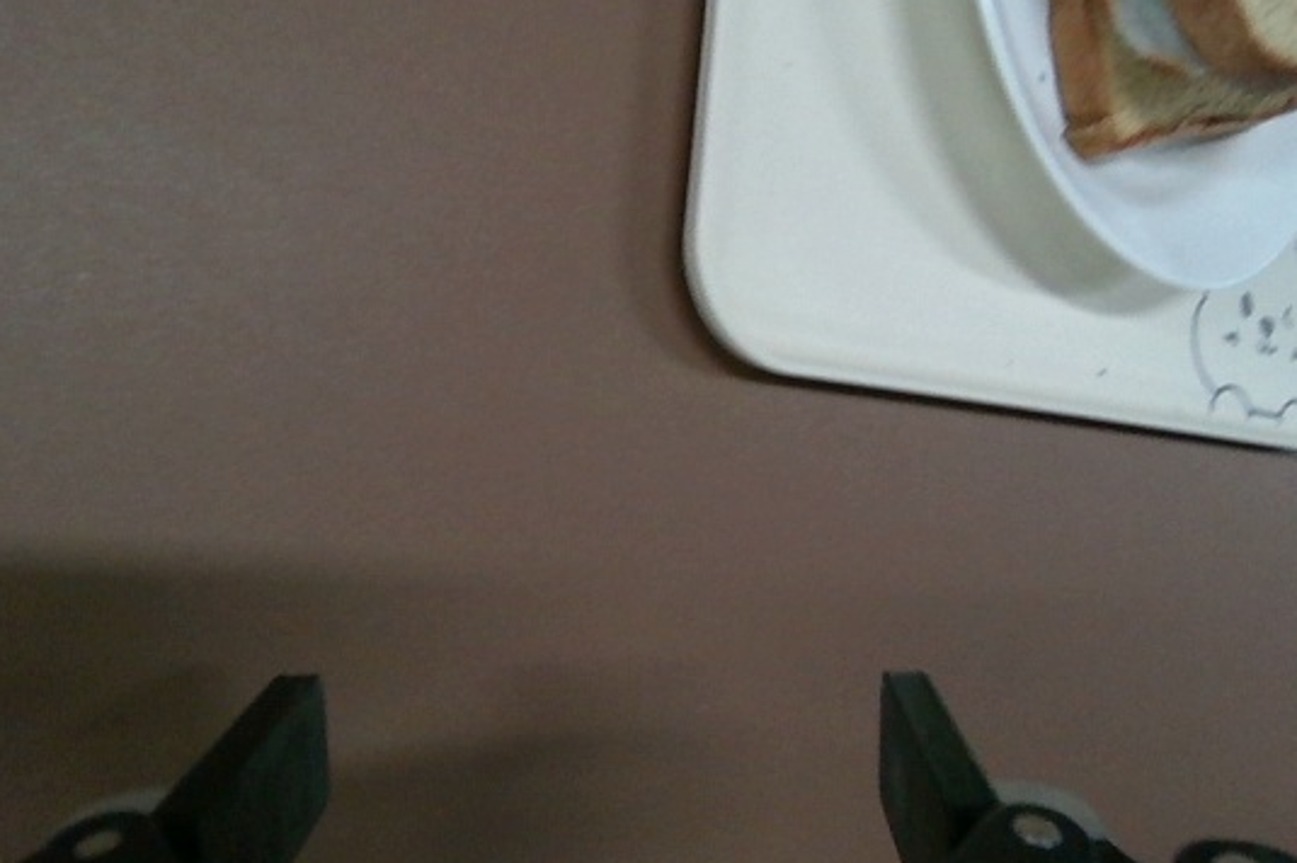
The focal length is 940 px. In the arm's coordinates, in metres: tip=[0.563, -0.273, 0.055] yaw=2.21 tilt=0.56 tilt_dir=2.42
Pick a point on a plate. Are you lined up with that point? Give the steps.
Plate: at (1198, 216)
Where the gripper would land: (484, 615)
Error right in the image ~ 0.299 m
Error up in the image ~ 0.112 m
Image right, in the arm's axes = (cos(yaw), sin(yaw)) = (cos(2.21), sin(2.21)) = (-0.597, 0.803)
Image up, in the arm's axes = (-sin(yaw), cos(yaw)) = (-0.803, -0.597)
Move = error right * image right + error up * image up = 0.299 * (-0.597, 0.803) + 0.112 * (-0.803, -0.597) = (-0.268, 0.173) m
New position = tip + move = (0.563, -0.273) + (-0.268, 0.173) = (0.295, -0.100) m
Distance to move = sqrt((-0.268)**2 + 0.173**2) = 0.319 m
Lined up (within 0.02 m)? 0.319 >= 0.02, so no
